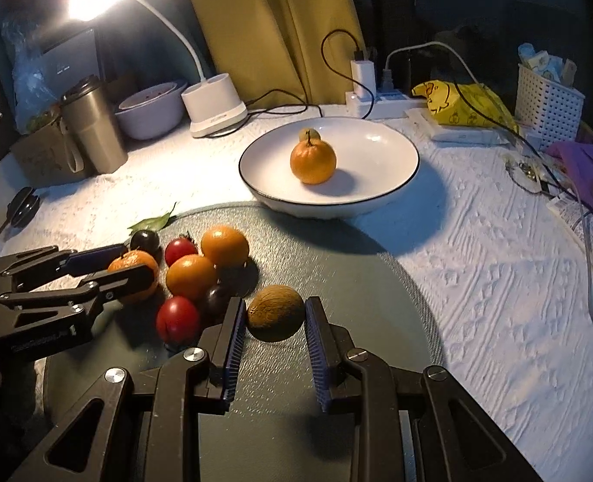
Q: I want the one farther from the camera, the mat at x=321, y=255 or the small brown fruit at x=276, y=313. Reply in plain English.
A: Comparing the mat at x=321, y=255 with the small brown fruit at x=276, y=313, the object at greater depth is the mat.
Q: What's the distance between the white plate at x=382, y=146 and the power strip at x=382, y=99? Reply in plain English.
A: In the real scene, the white plate at x=382, y=146 and the power strip at x=382, y=99 are separated by 13.6 cm, point to point.
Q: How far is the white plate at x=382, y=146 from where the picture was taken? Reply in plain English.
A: From where the picture was taken, the white plate at x=382, y=146 is about 26.9 cm away.
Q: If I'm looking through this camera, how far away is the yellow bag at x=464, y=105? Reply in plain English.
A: The range from the camera to the yellow bag at x=464, y=105 is 25.0 cm.
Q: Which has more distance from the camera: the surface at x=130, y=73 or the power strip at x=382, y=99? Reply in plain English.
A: Of the power strip at x=382, y=99 and the surface at x=130, y=73, the one farther from the camera is the surface at x=130, y=73.
